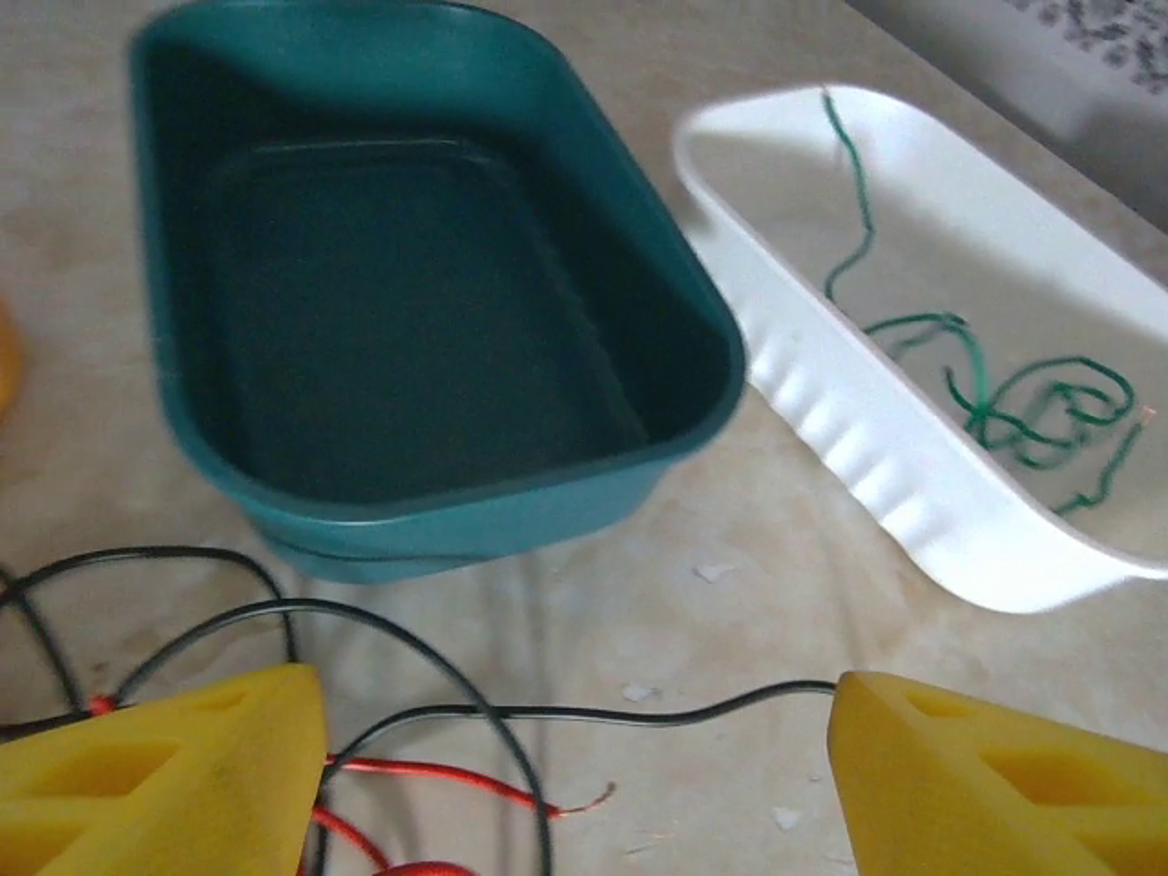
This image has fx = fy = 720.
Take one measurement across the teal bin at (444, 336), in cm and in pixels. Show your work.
True span ~ 16.1 cm
Edges: (152, 307), (687, 246)
Span in pixels = sqrt((687 - 152)**2 + (307 - 246)**2) = 538 px
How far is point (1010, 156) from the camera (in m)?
0.480
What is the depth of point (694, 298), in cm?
23.6
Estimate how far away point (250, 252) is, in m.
0.284
